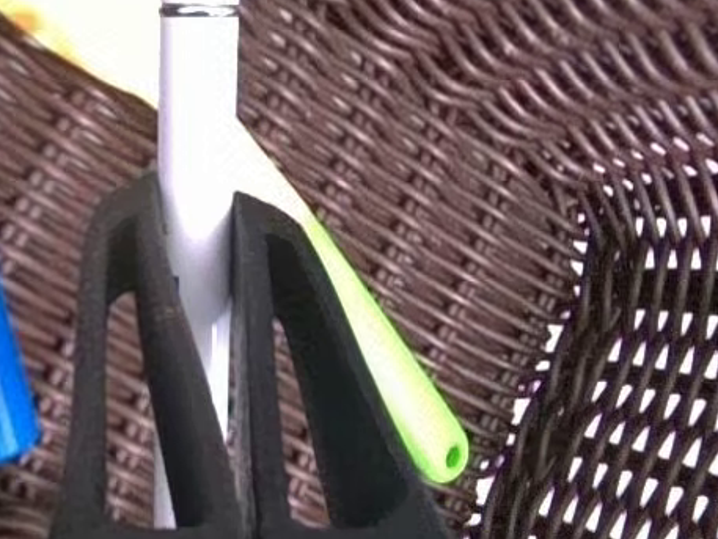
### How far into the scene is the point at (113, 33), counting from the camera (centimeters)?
roughly 18.4 cm

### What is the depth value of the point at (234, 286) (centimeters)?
roughly 11.0 cm

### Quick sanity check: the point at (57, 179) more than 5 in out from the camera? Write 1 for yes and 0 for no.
1

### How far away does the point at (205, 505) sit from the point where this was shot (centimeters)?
roughly 8.3 cm

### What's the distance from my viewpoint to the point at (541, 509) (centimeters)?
roughly 26.7 cm

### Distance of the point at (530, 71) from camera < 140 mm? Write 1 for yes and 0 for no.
0

